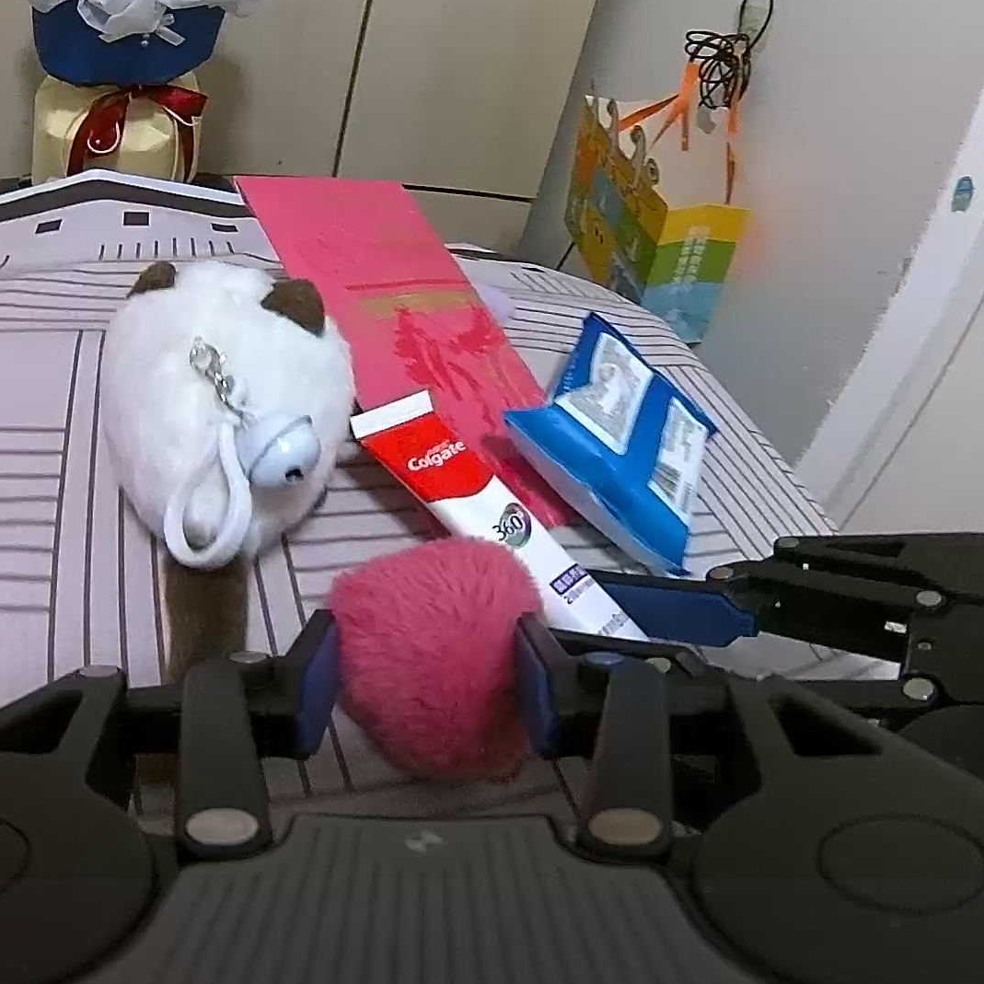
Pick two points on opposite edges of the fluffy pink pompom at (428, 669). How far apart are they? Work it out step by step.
Real size ≈ 5.6 cm
Edges: (420, 775), (439, 541)
Size in pixels = √((439 - 420)² + (775 - 541)²) = 235 px
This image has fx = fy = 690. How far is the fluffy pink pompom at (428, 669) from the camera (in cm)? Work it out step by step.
Depth = focal length · real size / size in pixels = 690 · 5.6 / 235 = 16.4 cm
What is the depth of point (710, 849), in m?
0.051
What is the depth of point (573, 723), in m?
0.104
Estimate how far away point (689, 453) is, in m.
0.268
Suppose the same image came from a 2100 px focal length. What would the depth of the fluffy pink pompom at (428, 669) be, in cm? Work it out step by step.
Depth = focal length · real size / size in pixels = 2100 · 5.6 / 235 = 50.0 cm
